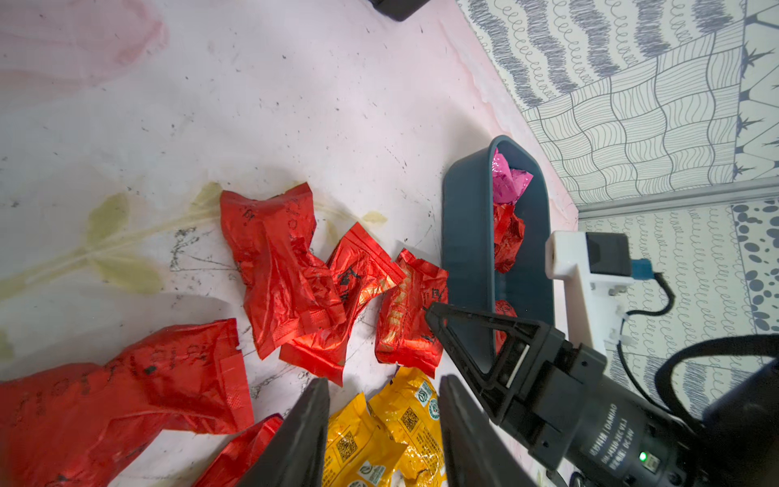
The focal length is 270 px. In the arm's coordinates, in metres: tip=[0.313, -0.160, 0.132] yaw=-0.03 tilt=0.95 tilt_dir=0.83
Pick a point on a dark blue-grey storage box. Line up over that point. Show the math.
Dark blue-grey storage box: at (468, 253)
Spot straight below the gripper: (280, 352)
Offset right in the image: about 0.177 m
Offset up in the image: about 0.069 m
Image right, in the arm's axes = (cos(yaw), sin(yaw)) = (cos(-0.03), sin(-0.03)) = (1.000, -0.030)
Image up, in the arm's axes = (-sin(yaw), cos(yaw)) = (0.030, 1.000)
Move = offset right * image right + offset up * image up = 0.177 * (1.000, -0.030) + 0.069 * (0.030, 1.000) = (0.179, 0.064) m
Target = tip + move = (0.313, -0.160) + (0.179, 0.064) = (0.492, -0.096) m
Distance to move = sqrt(0.179^2 + 0.064^2) = 0.190 m
Already lined up (within 0.02 m)? 0.190 >= 0.02, so no
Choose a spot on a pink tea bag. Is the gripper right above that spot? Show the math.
Pink tea bag: at (507, 179)
Spot straight below the gripper: (280, 352)
Offset right in the image: about 0.250 m
Offset up in the image: about 0.159 m
Image right, in the arm's axes = (cos(yaw), sin(yaw)) = (cos(-0.03), sin(-0.03)) = (1.000, -0.030)
Image up, in the arm's axes = (-sin(yaw), cos(yaw)) = (0.030, 1.000)
Move = offset right * image right + offset up * image up = 0.250 * (1.000, -0.030) + 0.159 * (0.030, 1.000) = (0.255, 0.151) m
Target = tip + move = (0.313, -0.160) + (0.255, 0.151) = (0.568, -0.009) m
Distance to move = sqrt(0.255^2 + 0.151^2) = 0.296 m
Lined up (within 0.02 m)? 0.296 >= 0.02, so no
